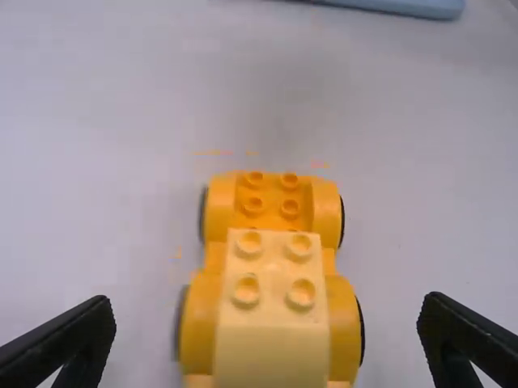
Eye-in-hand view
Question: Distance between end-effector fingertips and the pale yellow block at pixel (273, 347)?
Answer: 1.0 cm

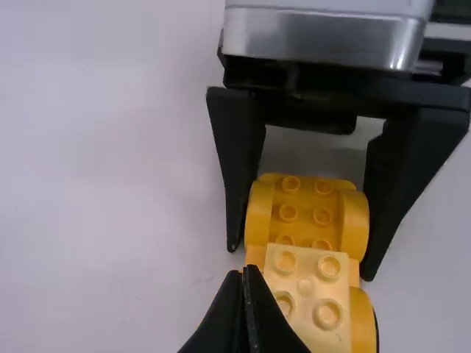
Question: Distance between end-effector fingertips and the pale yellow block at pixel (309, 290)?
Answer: 2.7 cm

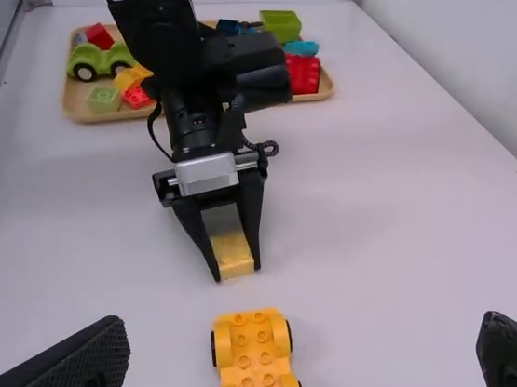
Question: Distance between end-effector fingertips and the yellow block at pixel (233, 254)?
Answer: 24.7 cm

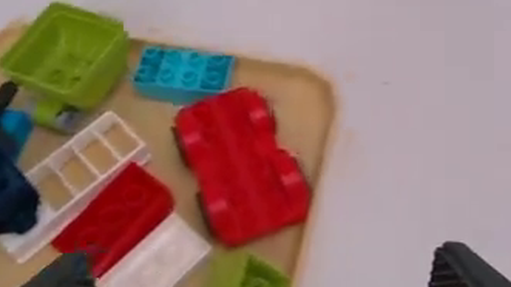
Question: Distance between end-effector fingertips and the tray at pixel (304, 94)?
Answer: 30.8 cm

